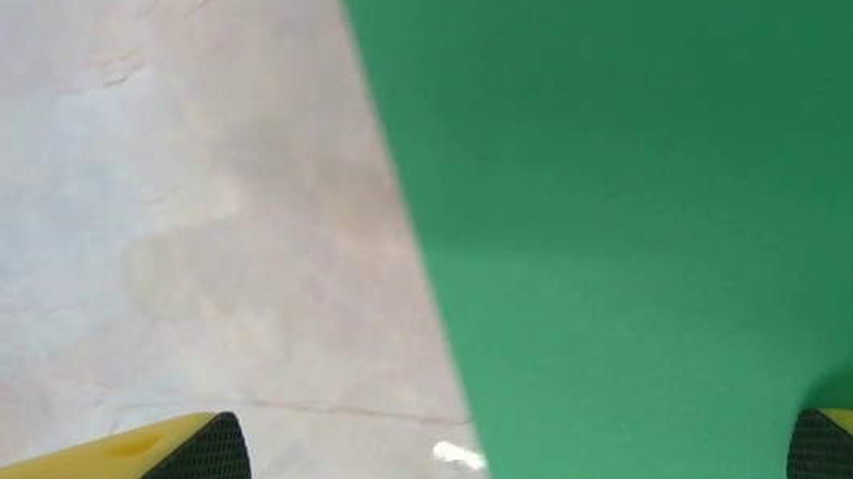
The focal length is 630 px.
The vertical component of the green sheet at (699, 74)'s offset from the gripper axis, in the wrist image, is 51 mm up.
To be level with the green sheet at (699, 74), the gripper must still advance 13 mm.
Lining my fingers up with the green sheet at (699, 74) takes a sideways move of 23 mm to the right.
